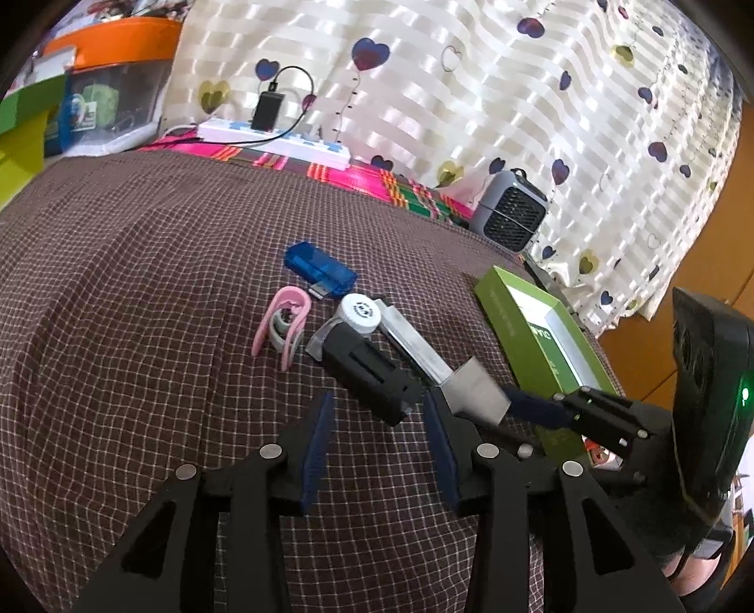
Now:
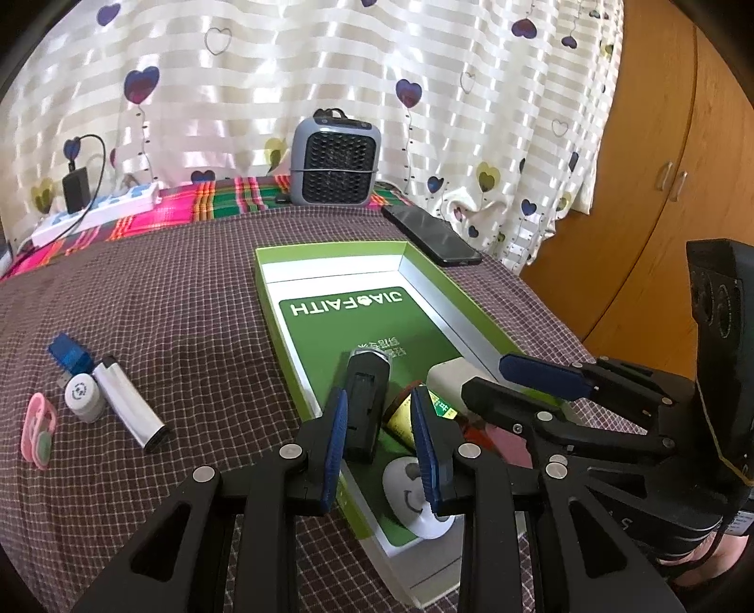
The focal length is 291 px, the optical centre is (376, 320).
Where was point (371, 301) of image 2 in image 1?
[537, 332]
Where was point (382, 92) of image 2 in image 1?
[542, 163]
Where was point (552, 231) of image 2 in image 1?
[615, 325]
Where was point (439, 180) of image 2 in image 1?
[552, 251]
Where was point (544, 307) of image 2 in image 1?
[615, 379]
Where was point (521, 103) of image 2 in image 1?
[634, 212]
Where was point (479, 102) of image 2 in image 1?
[606, 200]
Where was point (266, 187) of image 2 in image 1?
[438, 201]
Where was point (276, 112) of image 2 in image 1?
[464, 143]
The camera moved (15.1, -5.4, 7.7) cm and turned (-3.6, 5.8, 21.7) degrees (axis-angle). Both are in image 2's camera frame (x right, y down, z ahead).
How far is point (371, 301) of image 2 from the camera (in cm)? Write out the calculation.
Same point in image 1: (537, 332)
Lens distortion: too large to triangulate
Estimated depth ≈ 24.4 cm
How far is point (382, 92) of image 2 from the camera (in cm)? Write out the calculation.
Same point in image 1: (542, 163)
Lens distortion: too large to triangulate
Estimated depth ≈ 43.3 cm
